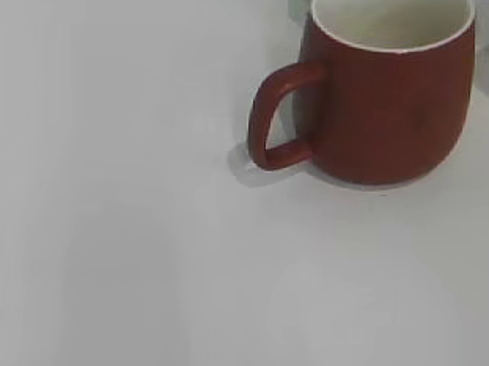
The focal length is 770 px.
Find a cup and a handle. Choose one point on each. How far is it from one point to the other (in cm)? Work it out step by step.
Cup: pixel (379, 82), depth ≈ 35.3 cm
Handle: pixel (291, 77), depth ≈ 36.1 cm
Offset in the image plane ≈ 3.9 cm
Depth offset = 36.1 - 35.3 = 0.8 cm
Distance = √(offset in the image plane² + depth offset²) = √(3.9² + 0.8²) = 4.0 cm
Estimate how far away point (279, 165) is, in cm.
39.6
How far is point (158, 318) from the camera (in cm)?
35.4
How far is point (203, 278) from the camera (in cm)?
36.8
